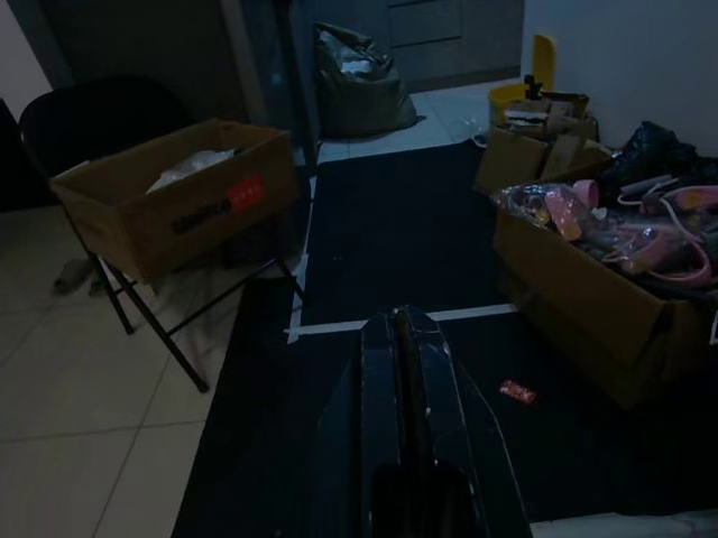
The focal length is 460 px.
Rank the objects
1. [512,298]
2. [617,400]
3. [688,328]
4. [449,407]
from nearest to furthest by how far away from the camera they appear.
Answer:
[449,407]
[688,328]
[617,400]
[512,298]

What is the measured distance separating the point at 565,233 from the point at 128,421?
1149 mm

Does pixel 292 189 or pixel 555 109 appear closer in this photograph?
pixel 292 189

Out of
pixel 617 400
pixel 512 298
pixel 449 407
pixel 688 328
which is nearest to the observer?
pixel 449 407

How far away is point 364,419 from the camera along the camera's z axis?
0.069 meters

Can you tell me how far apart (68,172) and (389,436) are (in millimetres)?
1184

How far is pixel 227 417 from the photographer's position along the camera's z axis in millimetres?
1134

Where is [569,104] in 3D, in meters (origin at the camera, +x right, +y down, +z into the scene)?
(0.691, -0.551, 1.546)

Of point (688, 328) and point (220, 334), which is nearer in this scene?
point (688, 328)

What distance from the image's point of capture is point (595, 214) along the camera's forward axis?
1.022 meters

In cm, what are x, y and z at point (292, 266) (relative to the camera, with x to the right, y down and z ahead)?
(-25.2, -0.7, 162.6)

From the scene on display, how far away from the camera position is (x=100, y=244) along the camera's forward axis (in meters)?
0.975

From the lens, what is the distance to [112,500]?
1000 millimetres

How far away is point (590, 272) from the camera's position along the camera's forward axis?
0.933 meters

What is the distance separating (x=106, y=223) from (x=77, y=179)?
0.799ft

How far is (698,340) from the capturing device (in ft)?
2.740

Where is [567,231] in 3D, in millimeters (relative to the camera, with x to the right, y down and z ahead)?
(435, -79, 985)

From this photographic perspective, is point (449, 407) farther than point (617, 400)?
No

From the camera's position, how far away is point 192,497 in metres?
0.976

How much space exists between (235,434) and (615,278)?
2.941ft

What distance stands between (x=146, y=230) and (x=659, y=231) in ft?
3.282

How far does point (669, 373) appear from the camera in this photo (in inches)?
34.03

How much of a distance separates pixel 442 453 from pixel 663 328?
0.942 meters
